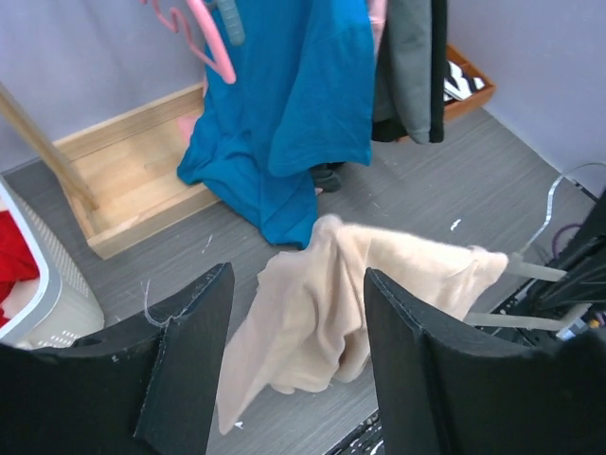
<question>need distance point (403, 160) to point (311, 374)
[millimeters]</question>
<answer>That's roughly 546mm.</answer>
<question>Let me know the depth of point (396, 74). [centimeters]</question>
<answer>40.6cm from the camera.</answer>
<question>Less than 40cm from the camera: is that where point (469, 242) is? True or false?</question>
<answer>false</answer>
